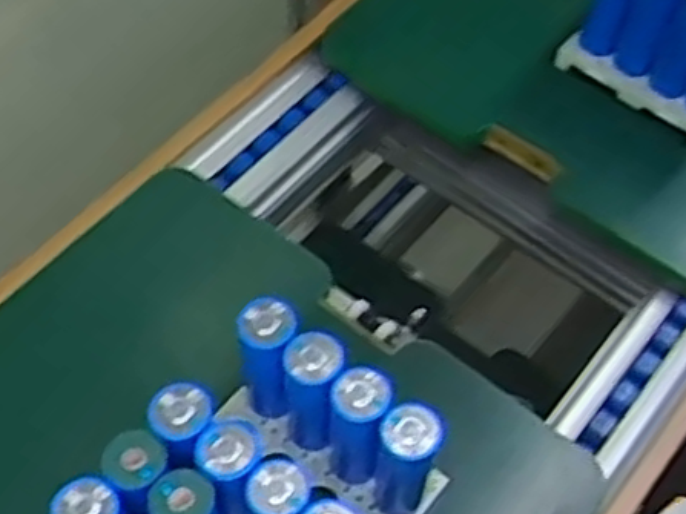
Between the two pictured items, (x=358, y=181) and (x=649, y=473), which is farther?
(x=358, y=181)

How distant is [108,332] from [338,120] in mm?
311

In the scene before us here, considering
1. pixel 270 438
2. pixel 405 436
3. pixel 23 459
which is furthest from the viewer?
pixel 23 459

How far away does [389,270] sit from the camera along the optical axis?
138.4 centimetres

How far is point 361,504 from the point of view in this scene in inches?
30.37

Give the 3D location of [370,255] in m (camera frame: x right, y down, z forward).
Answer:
(0.037, -0.002, 1.360)

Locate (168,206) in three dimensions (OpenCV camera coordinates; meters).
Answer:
(-0.160, -0.046, 0.930)

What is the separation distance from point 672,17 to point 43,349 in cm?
64.9

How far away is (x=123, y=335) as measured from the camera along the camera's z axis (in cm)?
96.9

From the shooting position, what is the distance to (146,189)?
93.3 cm

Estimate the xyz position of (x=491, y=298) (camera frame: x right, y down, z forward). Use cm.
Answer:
(20.7, 5.8, 139.6)

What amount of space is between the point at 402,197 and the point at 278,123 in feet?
1.29

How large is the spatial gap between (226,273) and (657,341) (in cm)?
39.9

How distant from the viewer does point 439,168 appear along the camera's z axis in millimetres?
1130

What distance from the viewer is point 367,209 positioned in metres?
1.48

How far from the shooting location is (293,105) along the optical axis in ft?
3.44

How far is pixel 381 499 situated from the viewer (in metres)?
0.77

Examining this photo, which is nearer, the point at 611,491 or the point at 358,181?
the point at 611,491

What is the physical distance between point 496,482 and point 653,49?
426mm

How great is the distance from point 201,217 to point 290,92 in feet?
0.62

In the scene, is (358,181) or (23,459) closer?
(23,459)

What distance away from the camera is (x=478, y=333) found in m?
1.42

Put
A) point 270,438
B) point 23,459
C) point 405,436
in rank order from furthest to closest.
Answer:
point 23,459 > point 270,438 > point 405,436
